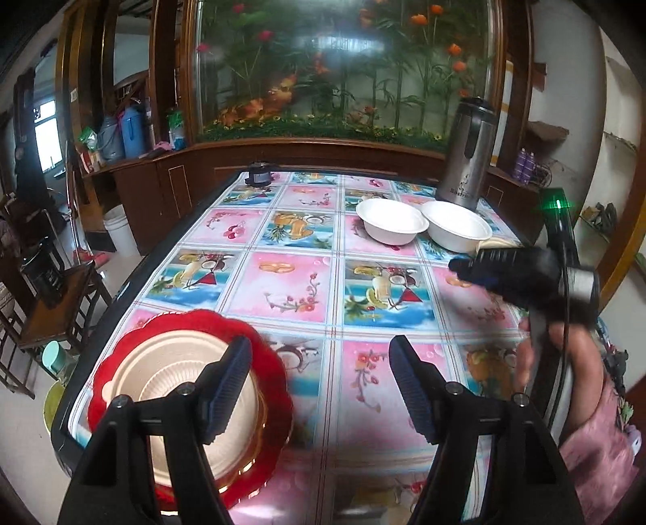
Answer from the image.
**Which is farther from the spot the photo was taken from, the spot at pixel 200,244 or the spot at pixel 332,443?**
Of the spot at pixel 200,244 and the spot at pixel 332,443, the more distant from the viewpoint is the spot at pixel 200,244.

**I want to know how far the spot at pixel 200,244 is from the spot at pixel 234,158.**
Measured point to point, the spot at pixel 200,244 and the spot at pixel 234,158 are 1.099 meters apart.

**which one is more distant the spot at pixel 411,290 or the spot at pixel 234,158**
Looking at the spot at pixel 411,290 and the spot at pixel 234,158, the one further back is the spot at pixel 234,158.

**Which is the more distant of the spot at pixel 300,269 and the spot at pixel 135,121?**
From the camera's viewpoint, the farther of the spot at pixel 300,269 and the spot at pixel 135,121 is the spot at pixel 135,121.

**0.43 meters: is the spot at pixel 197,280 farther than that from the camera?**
no

